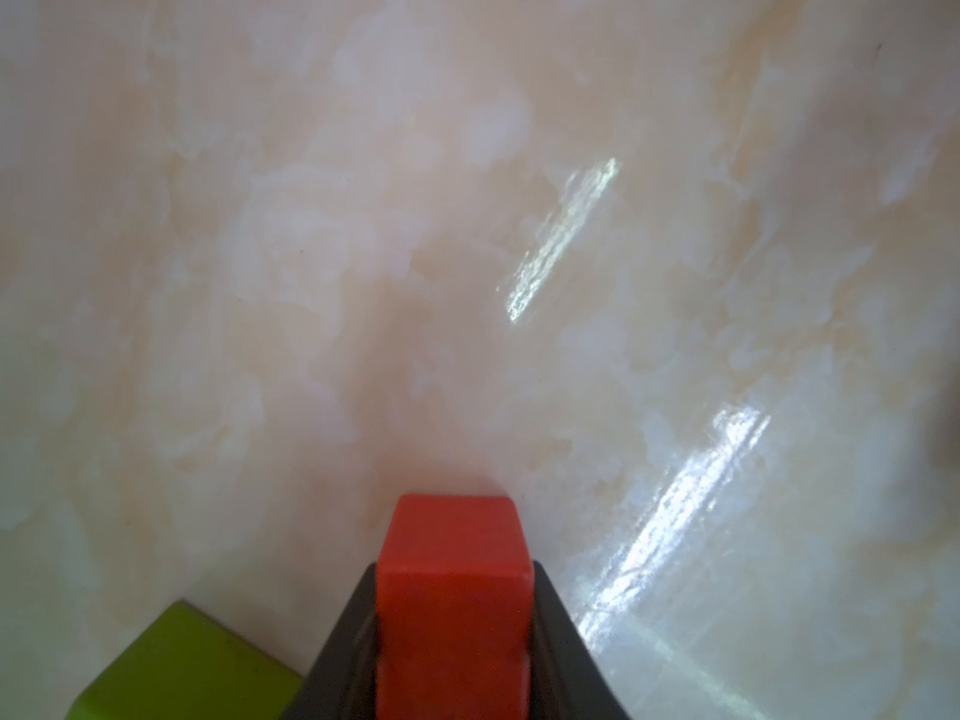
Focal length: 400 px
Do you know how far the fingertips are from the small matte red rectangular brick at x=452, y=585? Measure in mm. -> about 24 millimetres
